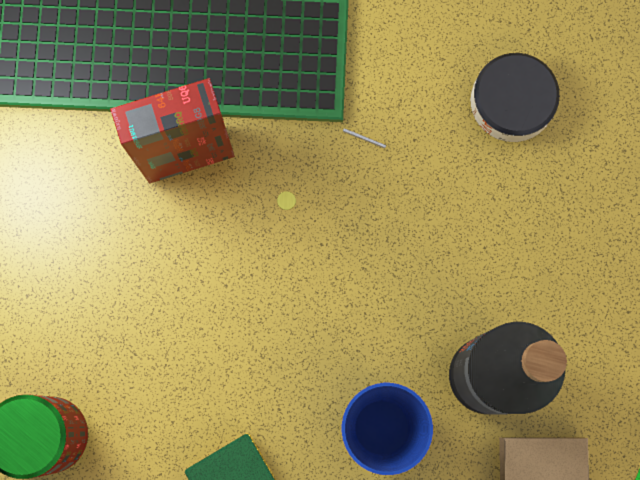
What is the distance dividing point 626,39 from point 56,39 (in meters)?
0.58

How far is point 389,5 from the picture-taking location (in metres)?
1.21

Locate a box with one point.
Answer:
(173, 131)

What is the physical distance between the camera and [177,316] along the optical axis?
45.65 inches

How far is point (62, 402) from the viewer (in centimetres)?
109.8

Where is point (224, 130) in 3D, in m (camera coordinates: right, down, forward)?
(-0.087, -0.100, 1.072)

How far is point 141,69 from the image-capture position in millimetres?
1180

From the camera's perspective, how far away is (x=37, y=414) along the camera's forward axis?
1.04 metres

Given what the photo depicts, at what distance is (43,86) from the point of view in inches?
46.34

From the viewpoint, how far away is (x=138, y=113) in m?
1.01

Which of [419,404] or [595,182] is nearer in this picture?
[419,404]

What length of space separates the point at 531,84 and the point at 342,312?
11.53 inches

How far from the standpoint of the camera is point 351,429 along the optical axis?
3.617 feet

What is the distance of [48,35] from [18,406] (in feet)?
1.26

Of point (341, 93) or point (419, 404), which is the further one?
point (341, 93)

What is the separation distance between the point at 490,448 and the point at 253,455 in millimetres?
231

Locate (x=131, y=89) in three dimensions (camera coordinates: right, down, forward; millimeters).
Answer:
(-189, -151, 1177)

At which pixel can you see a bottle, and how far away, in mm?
[508, 370], 919 mm

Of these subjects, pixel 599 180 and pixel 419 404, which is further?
pixel 599 180
